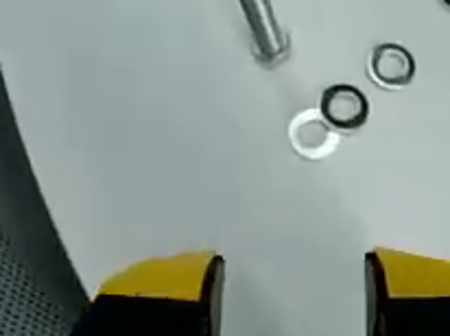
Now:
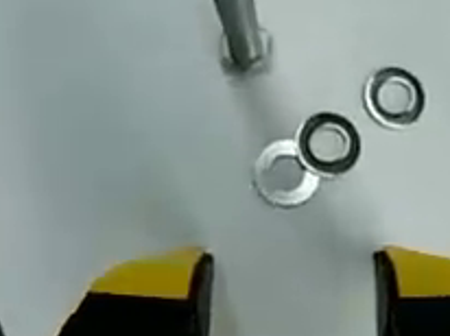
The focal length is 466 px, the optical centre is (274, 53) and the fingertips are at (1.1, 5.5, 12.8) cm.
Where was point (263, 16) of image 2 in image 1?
[280, 17]
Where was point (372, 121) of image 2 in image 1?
[375, 86]
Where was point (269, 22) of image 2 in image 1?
[284, 22]
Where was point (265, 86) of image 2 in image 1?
[288, 70]
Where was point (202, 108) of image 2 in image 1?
[239, 93]
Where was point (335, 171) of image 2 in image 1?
[351, 127]
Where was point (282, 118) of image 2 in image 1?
[305, 93]
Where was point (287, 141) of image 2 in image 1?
[311, 110]
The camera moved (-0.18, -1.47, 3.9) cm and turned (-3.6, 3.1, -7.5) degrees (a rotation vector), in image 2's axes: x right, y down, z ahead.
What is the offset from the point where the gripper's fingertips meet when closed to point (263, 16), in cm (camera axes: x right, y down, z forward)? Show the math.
Match in image 1: (280, 17)
Lens distortion: small
Without the rotation = (280, 17) rotated by (3.6, -3.1, 7.5) degrees = (261, -13)
Shift in y = -13 - 16 = -29 px
Pixels from centre = -13 - 53 = -66 px
Depth = (focal length * move down - pixels from centre * move ahead) / shift = (466 * (-1.47) - (-66) * 3.9) / (-29) = (-685.02 - (-257.4)) / (-29) = -427.62 / (-29) = 14.7 cm
Right of the camera = (x - centre x) * depth / focal length = (263 - 274) * 14.7 / 466 = -0.3 cm
Down from the camera = (y - centre y) * depth / focal length = (16 - 53) * 14.7 / 466 = -1.2 cm
From the fingertips = (right, down, depth) - fingertips = (-0.3, -1.2, 14.7) - (1.1, 5.5, 12.8) = (-1.4, -6.7, 1.9) cm
Between the fingers? no
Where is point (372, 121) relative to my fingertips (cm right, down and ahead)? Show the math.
Match in image 1: (375, 86)
Lens distortion: small
Without the rotation = (375, 86) rotated by (3.6, -3.1, 7.5) degrees = (345, 68)
Shift in y = 68 - 121 = -53 px
Pixels from centre = 68 - 53 = 15 px
Depth = (focal length * move down - pixels from centre * move ahead) / shift = (466 * (-1.47) - 15 * 3.9) / (-53) = (-685.02 - 58.5) / (-53) = -743.52 / (-53) = 14.0 cm
Right of the camera = (x - centre x) * depth / focal length = (372 - 274) * 14.0 / 466 = 2.9 cm
Down from the camera = (y - centre y) * depth / focal length = (121 - 53) * 14.0 / 466 = 2.0 cm
From the fingertips = (right, down, depth) - fingertips = (2.9, 2.0, 14.0) - (1.1, 5.5, 12.8) = (1.8, -3.5, 1.2) cm
Between the fingers? no
